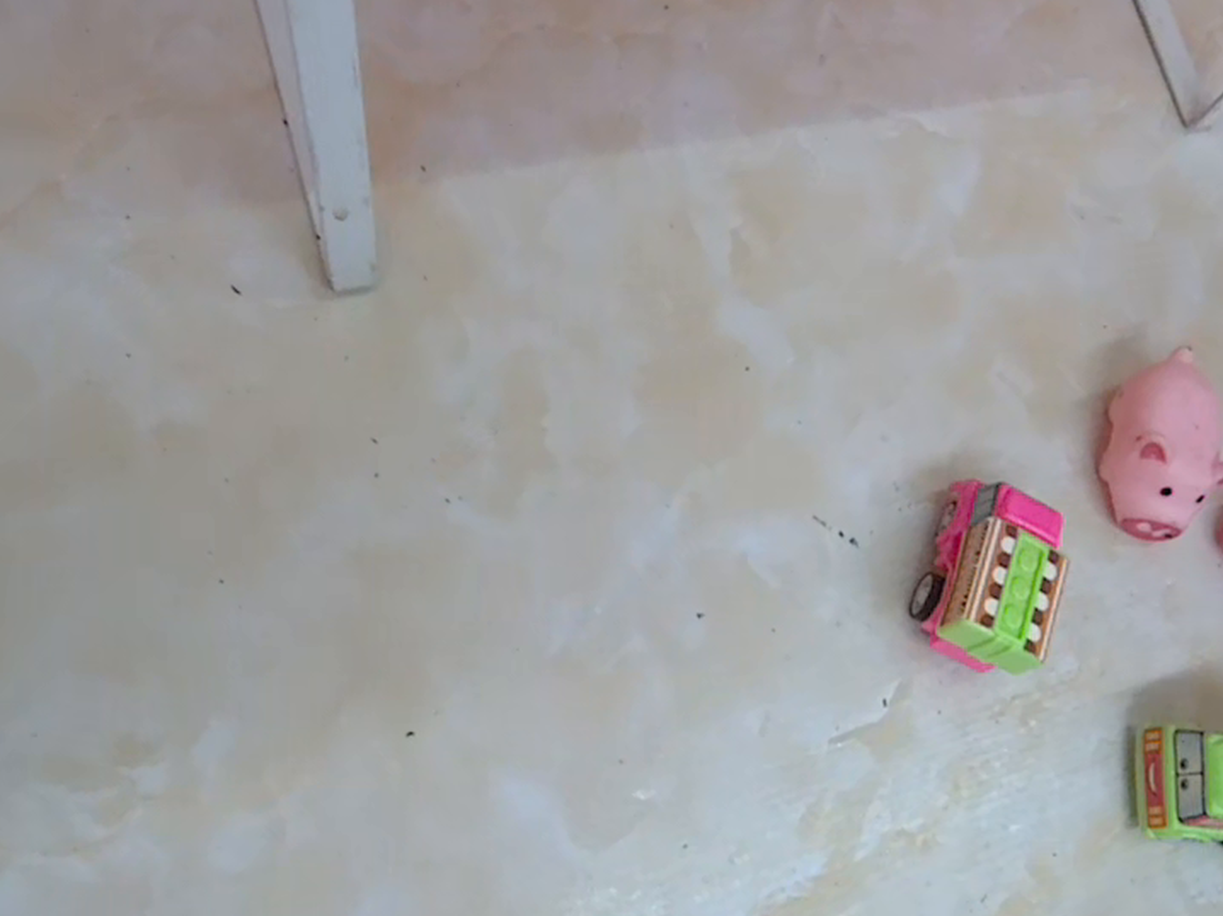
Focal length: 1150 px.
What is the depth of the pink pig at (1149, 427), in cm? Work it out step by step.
Physical span ≈ 3.9 cm
Edges: (1124, 383), (1195, 507)
Span in pixels = √((1195 - 1124)² + (507 - 383)²) = 143 px
Distance = focal length · physical span / span in pixels = 1150 · 3.9 / 143 = 31.4 cm
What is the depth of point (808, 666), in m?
0.302
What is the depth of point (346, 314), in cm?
29.4
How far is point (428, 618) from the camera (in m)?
0.280
